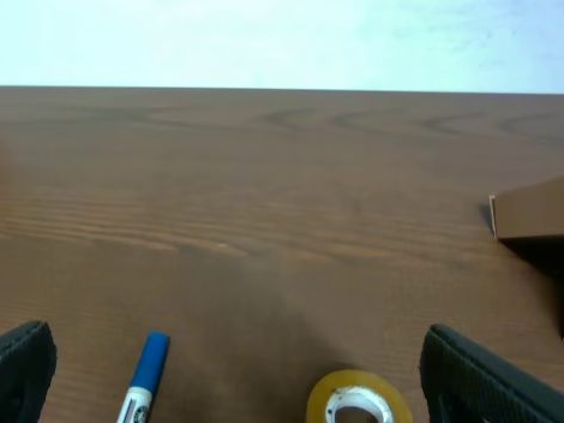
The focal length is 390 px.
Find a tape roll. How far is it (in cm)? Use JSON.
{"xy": [351, 388], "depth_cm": 21.9}
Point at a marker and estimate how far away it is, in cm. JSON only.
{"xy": [142, 391], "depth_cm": 22.5}
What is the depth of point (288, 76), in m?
0.564
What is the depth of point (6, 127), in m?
0.530
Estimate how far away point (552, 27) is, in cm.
47.7
